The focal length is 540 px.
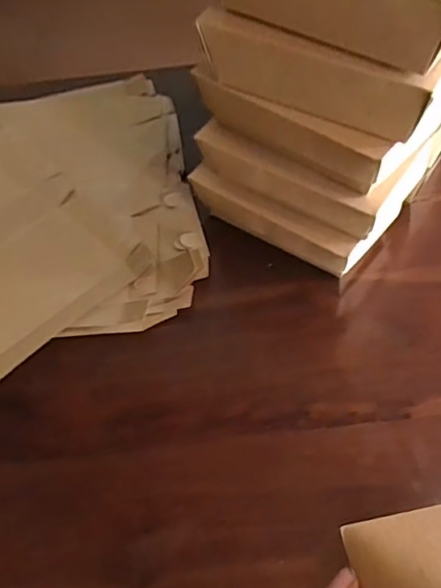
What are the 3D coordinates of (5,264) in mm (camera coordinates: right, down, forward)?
(-217, -25, 586)

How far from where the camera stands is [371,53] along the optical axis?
15.12 inches

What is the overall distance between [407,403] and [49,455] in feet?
1.015

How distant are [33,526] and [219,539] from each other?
14.8 cm

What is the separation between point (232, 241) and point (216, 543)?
303 millimetres

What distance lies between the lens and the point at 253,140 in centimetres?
50.0

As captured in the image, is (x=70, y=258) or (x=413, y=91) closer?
(x=413, y=91)

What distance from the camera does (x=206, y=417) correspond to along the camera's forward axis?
46.7 cm

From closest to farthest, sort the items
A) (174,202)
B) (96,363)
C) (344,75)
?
1. (344,75)
2. (96,363)
3. (174,202)

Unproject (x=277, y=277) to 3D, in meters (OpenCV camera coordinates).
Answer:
(0.059, -0.014, 0.555)

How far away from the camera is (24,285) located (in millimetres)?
566

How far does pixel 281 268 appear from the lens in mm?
560

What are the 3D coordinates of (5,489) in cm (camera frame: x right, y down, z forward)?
(-17.4, 16.0, 43.8)

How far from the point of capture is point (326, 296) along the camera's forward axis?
0.536 metres

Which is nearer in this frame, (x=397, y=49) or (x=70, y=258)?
(x=397, y=49)

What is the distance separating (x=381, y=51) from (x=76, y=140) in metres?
0.396

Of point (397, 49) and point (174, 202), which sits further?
point (174, 202)

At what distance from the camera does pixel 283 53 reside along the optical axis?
42.1 centimetres

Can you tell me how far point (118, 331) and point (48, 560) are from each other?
20.8 centimetres

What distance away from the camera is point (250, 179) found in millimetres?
528

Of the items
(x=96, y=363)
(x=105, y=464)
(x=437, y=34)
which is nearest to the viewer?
(x=437, y=34)

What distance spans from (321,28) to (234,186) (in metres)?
0.179

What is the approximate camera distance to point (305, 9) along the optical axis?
392 millimetres
